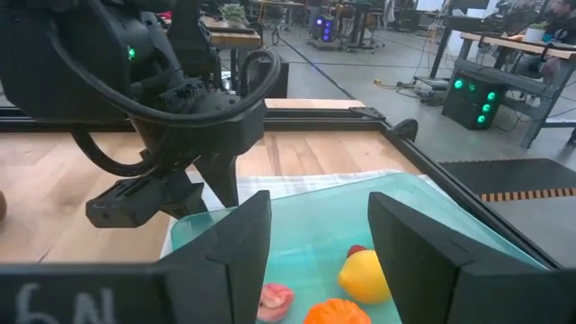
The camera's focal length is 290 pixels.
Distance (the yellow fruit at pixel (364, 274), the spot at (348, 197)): 0.09 m
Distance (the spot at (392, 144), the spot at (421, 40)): 4.94 m
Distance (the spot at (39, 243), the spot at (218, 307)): 0.33 m
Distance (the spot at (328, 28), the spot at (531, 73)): 3.17 m
